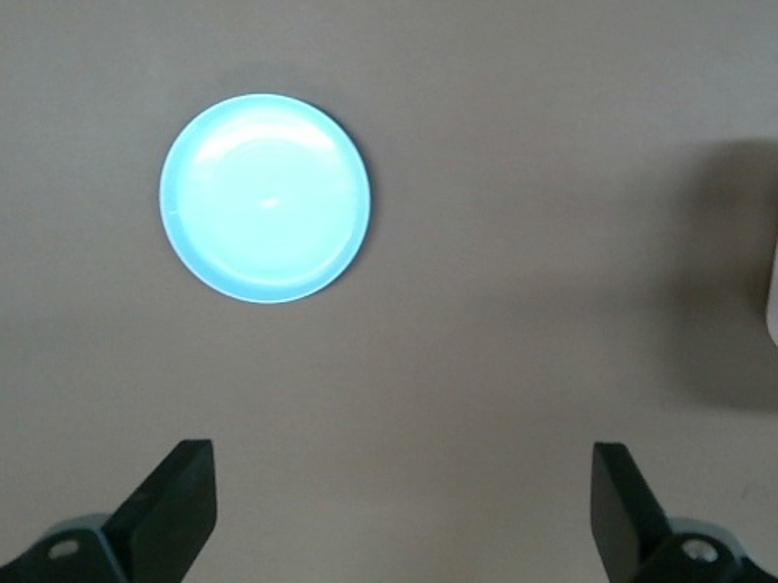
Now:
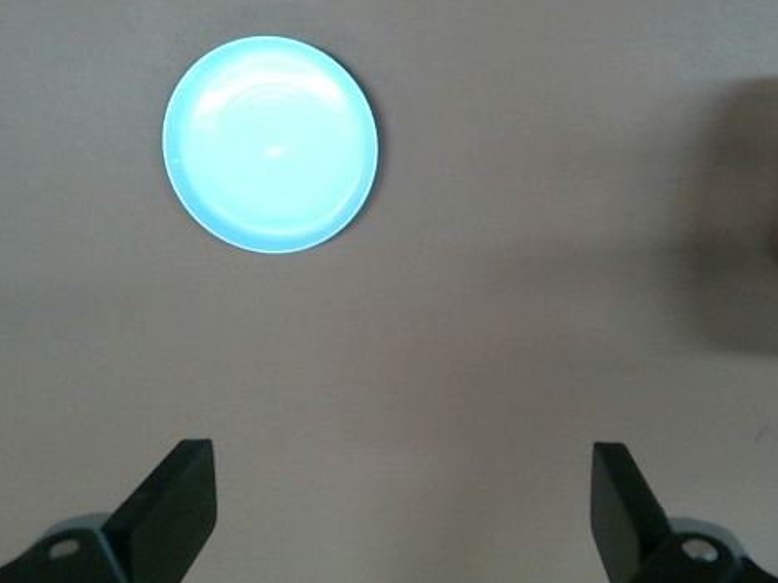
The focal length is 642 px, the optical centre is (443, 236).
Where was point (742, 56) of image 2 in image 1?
[722, 119]
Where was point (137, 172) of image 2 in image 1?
[135, 221]
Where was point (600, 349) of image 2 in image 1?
[586, 401]
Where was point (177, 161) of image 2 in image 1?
[174, 212]
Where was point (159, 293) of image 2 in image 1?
[151, 340]
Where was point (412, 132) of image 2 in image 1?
[403, 187]
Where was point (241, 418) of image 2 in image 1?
[229, 467]
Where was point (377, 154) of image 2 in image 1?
[369, 207]
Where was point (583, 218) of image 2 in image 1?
[570, 273]
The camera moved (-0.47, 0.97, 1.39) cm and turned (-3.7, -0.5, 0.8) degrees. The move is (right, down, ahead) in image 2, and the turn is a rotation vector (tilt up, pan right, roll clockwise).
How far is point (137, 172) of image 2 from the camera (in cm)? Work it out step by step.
In image 1: (135, 221)
Lens distortion: small
With the camera's turn undone = (135, 221) rotated by (3.7, 0.5, -0.8) degrees = (140, 184)
Parallax in y = 184 - 172 = 12 px
Pixels from centre = 184 - 236 = -52 px
Depth = (focal length * move down - pixels from centre * move ahead) / parallax = (642 * 0.97 - (-52) * 1.39) / 12 = (622.74 - (-72.28)) / 12 = 695.02 / 12 = 57.9 cm
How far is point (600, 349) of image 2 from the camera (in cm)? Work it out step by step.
In image 1: (586, 401)
Lens distortion: small
With the camera's turn undone = (586, 401) rotated by (3.7, 0.5, -0.8) degrees = (592, 356)
Parallax in x = 592 - 600 = -8 px, too small to triangulate
Estimated depth ≈ 60.3 cm
